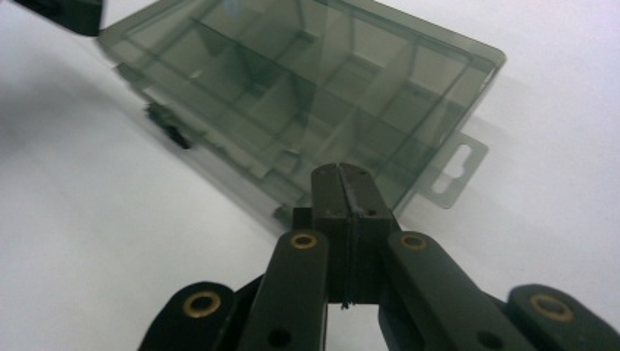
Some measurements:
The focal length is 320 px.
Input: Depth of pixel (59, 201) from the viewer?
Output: Its depth is about 231 millimetres.
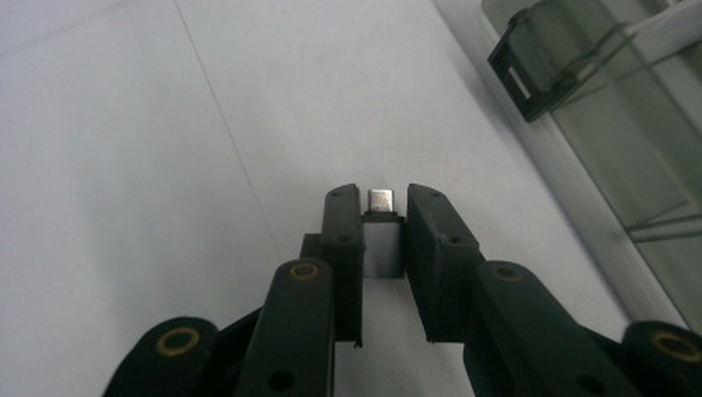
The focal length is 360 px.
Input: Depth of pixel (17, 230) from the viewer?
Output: Its depth is about 130 millimetres.
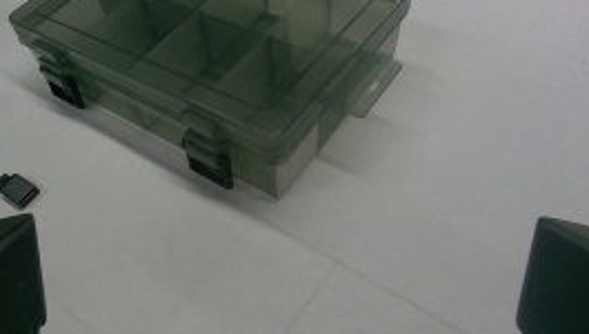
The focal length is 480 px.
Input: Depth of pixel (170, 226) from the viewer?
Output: Its depth is about 241 millimetres.
